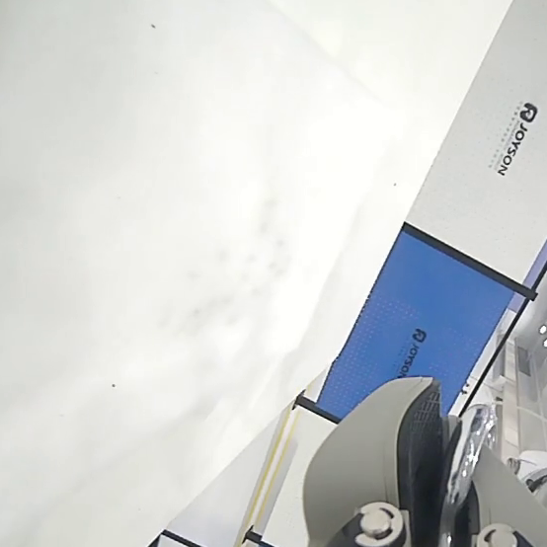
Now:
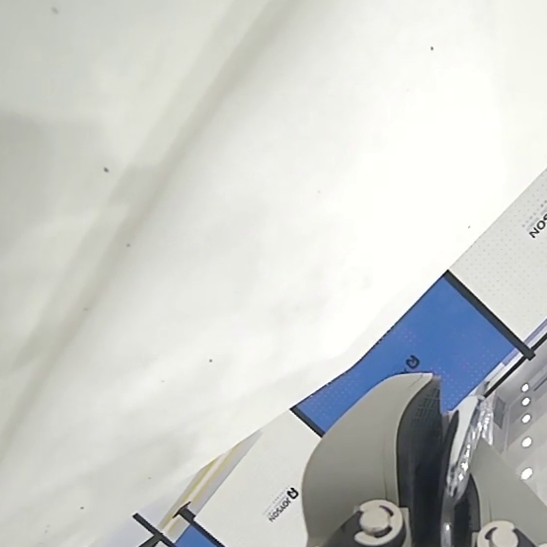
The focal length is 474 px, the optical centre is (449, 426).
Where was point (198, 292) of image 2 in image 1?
[50, 323]
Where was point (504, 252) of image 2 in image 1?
[476, 198]
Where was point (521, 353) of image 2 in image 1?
[524, 296]
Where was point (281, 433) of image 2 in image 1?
[317, 439]
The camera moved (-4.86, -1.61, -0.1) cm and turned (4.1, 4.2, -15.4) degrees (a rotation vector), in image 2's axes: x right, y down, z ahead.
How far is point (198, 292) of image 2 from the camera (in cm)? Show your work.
Same point in image 1: (50, 323)
Lens distortion: too large to triangulate
Depth ≈ 13.4 cm
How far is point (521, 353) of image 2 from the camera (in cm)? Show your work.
Same point in image 1: (524, 296)
Lens distortion: small
Corrected for the turn = (524, 296) rotated by (-4.1, -4.2, 15.4) degrees = (515, 352)
Parallax in x = 515 − 521 = -6 px, too small to triangulate
Depth ≈ 323.2 cm
